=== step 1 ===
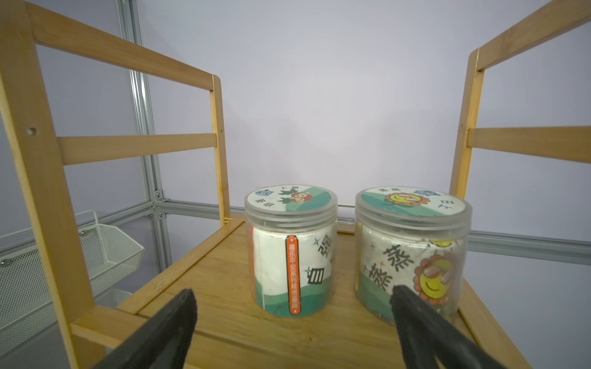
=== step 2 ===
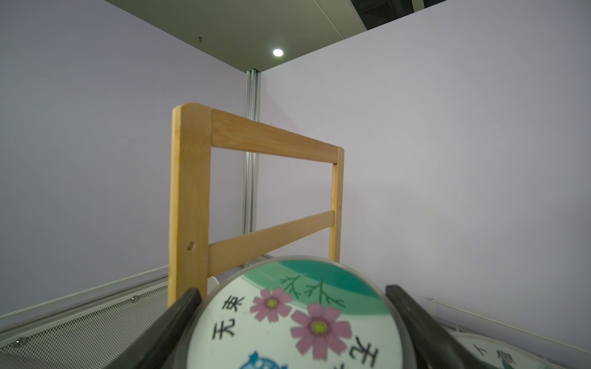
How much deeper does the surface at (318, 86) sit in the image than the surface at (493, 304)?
188 millimeters
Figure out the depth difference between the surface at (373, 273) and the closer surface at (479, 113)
105 millimeters
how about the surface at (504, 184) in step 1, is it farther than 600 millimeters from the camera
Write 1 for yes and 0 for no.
0
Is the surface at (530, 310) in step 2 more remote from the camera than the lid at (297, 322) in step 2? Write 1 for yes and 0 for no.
1
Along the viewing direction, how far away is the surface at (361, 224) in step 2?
462 millimeters
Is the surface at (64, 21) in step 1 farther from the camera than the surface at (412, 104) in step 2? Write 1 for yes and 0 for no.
0
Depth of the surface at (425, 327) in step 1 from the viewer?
73 millimeters
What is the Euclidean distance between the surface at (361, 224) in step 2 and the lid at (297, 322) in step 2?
418 millimeters
